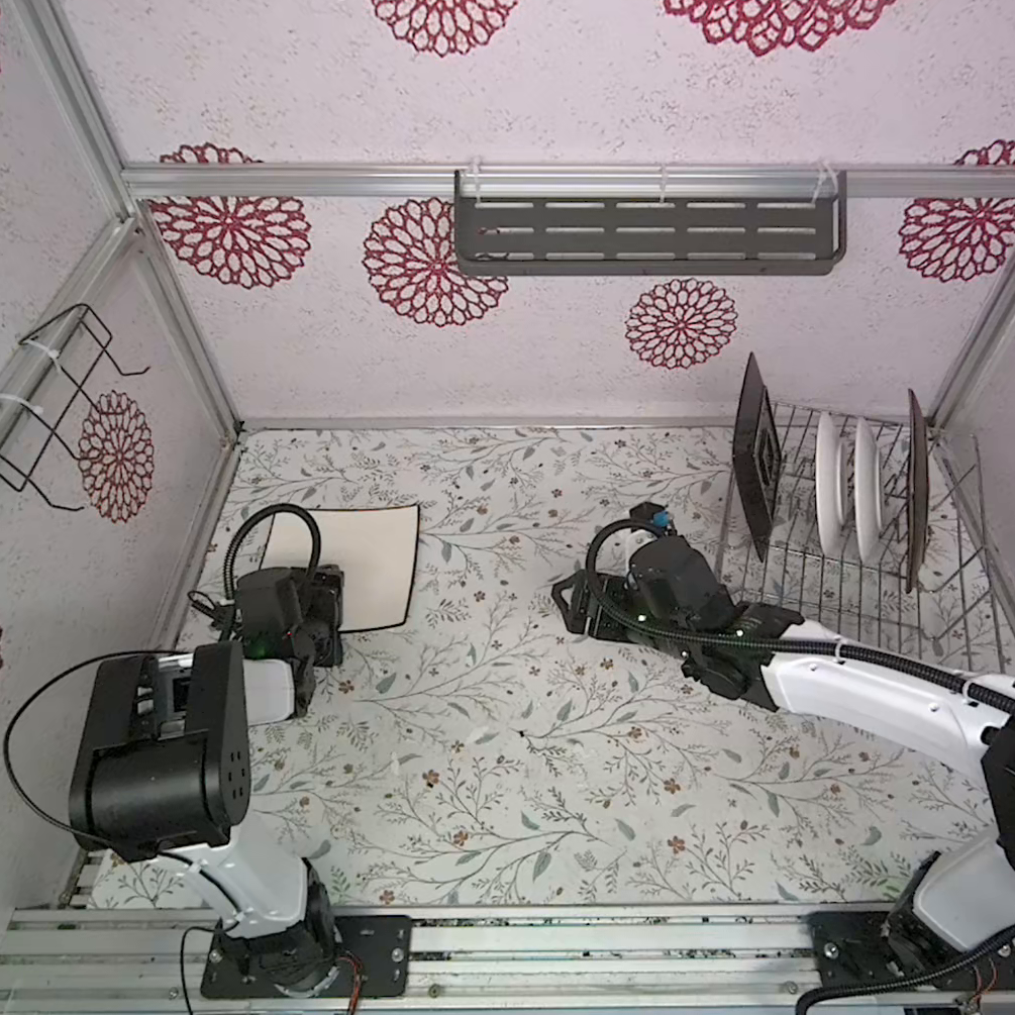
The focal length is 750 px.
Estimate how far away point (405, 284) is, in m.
1.078
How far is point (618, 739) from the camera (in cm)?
90.5
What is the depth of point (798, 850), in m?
0.827
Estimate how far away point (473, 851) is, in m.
0.830
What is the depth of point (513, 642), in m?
0.987
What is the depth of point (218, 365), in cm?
117.8
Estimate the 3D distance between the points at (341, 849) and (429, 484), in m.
0.527
